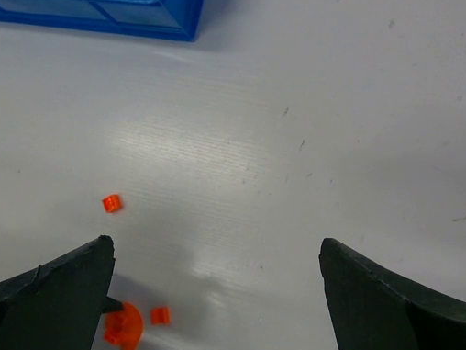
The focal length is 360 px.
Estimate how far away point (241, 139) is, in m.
0.360
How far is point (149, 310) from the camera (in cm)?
38.3
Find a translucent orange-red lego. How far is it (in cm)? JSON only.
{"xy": [124, 325], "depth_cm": 38.5}
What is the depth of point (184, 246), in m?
0.374
